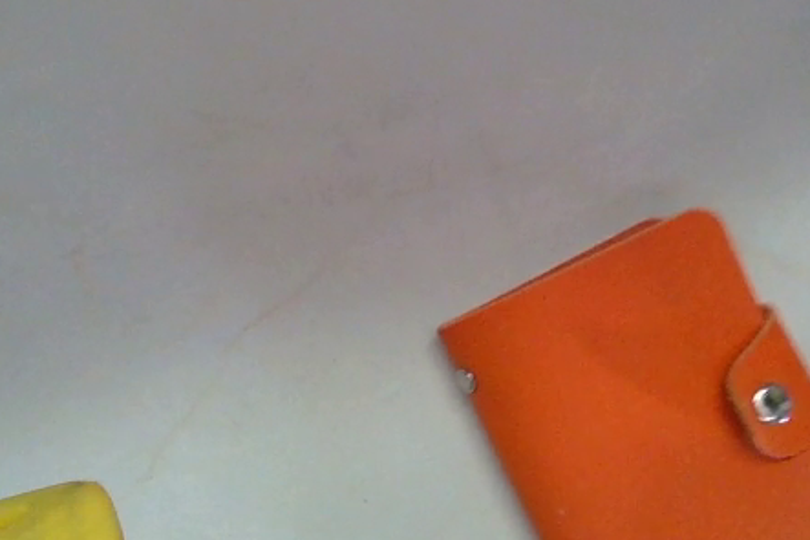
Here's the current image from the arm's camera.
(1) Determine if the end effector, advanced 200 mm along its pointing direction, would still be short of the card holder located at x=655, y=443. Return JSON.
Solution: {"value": false}
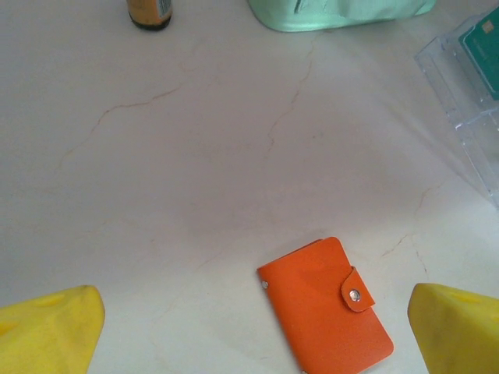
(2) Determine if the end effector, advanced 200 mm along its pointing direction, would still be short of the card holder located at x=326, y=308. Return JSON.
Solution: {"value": false}
